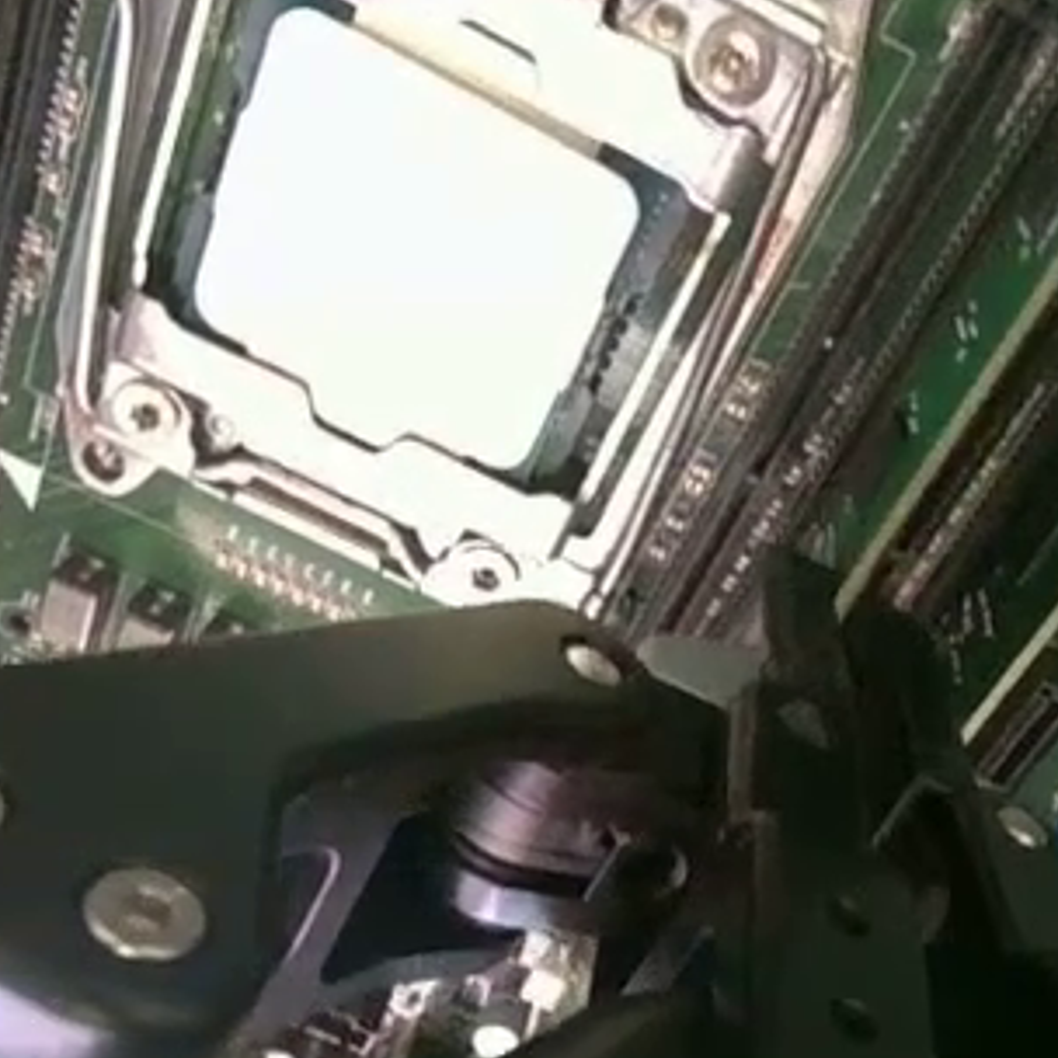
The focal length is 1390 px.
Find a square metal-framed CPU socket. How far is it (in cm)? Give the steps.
Pixel: (492, 161)
Edges: (165, 114), (766, 292)
Span in the image = √((766 - 165)² + (292 - 114)²) = 627 px
Real span ≈ 6.9 cm
Depth = focal length × real span / span in the image = 1390 × 6.9 / 627 = 15.3 cm
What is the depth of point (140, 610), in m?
0.187
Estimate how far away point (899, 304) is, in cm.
15.9
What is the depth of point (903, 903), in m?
0.102
